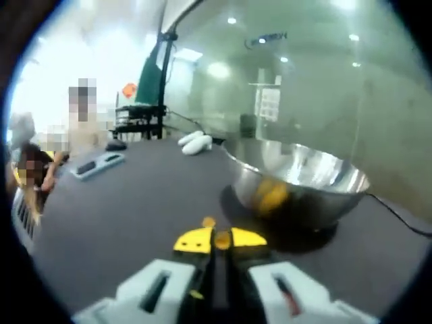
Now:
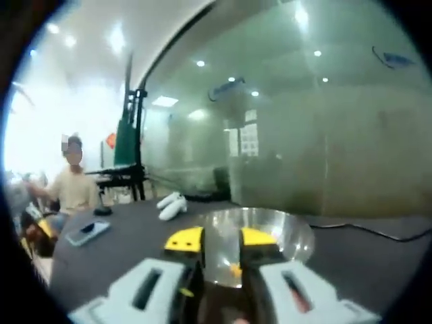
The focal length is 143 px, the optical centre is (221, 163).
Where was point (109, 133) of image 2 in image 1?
[125, 84]
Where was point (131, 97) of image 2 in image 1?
[161, 39]
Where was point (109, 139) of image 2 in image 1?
[125, 89]
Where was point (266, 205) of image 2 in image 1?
hidden
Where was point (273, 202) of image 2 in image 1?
hidden
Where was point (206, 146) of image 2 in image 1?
[236, 93]
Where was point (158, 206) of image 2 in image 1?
[180, 142]
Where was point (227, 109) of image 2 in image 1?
[263, 59]
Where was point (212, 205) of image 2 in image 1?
hidden
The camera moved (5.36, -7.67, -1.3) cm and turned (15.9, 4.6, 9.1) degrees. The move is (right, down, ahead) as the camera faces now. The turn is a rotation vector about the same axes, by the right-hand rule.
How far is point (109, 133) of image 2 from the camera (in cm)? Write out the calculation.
Same point in image 1: (125, 84)
Lens distortion: too large to triangulate
Estimated depth ≈ 282.0 cm
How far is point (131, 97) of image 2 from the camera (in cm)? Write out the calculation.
Same point in image 1: (161, 39)
Lens distortion: too large to triangulate
Estimated depth ≈ 71.6 cm
